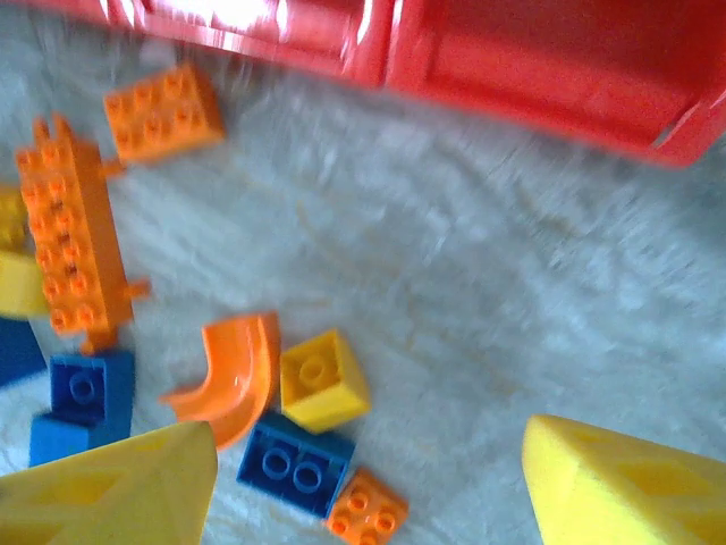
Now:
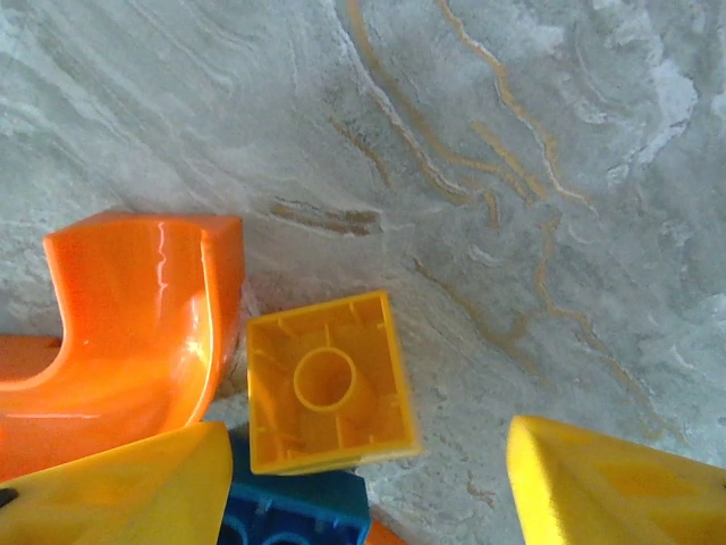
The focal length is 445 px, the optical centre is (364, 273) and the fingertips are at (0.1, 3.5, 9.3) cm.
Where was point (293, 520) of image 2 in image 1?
[314, 458]
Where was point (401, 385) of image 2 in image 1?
[344, 365]
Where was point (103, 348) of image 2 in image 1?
[224, 377]
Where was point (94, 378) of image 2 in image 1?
[219, 394]
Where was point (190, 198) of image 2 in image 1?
[253, 304]
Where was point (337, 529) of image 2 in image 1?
[336, 465]
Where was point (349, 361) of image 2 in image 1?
[320, 361]
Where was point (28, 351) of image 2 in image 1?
[189, 386]
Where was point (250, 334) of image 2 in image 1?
[280, 360]
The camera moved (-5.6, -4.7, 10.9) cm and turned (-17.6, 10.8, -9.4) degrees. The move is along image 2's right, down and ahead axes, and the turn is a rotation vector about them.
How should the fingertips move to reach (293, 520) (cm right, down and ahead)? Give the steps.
Same point in image 1: (314, 458)
Lens distortion: small
With the camera's turn undone = (314, 458) rotated by (17.6, -10.8, 9.4) degrees = (215, 300)
Disparity in y = 300 − 520 = -220 px
Pixels from centre = 300 − 273 = 27 px
Depth = (focal length × move down − pixels from centre × move ahead) ÷ disparity = (445 × (-4.7) − 27 × 10.9) ÷ (-220) = (-2091.5 − 294.3) ÷ (-220) = -2385.8 ÷ (-220) = 10.8 cm
Right of the camera = (x − centre x) × depth ÷ focal length = (293 − 364) × 10.8 ÷ 445 = -1.7 cm
Down from the camera = (y − centre y) × depth ÷ focal length = (520 − 273) × 10.8 ÷ 445 = 6.0 cm
Offset = (right, down, depth) − fingertips = (-1.7, 6.0, 10.8) − (0.1, 3.5, 9.3) = (-1.8, 2.5, 1.5) cm
Would the fingertips close on that exact spot? no
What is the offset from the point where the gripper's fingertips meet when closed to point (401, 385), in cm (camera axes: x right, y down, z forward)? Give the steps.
Same point in image 1: (344, 365)
Lens distortion: small
With the camera's turn undone = (344, 365) rotated by (17.6, -10.8, 9.4) degrees = (255, 216)
Disparity in y = 216 − 385 = -169 px
Pixels from centre = 216 − 273 = -57 px
Depth = (focal length × move down − pixels from centre × move ahead) ÷ disparity = (445 × (-4.7) − (-57) × 10.9) ÷ (-169) = (-2091.5 − (-621.3)) ÷ (-169) = -1470.2 ÷ (-169) = 8.7 cm
Right of the camera = (x − centre x) × depth ÷ focal length = (401 − 364) × 8.7 ÷ 445 = 0.7 cm
Down from the camera = (y − centre y) × depth ÷ focal length = (385 − 273) × 8.7 ÷ 445 = 2.2 cm
Offset = (right, down, depth) − fingertips = (0.7, 2.2, 8.7) − (0.1, 3.5, 9.3) = (0.6, -1.3, -0.6) cm
Would the fingertips close on that exact spot? maybe
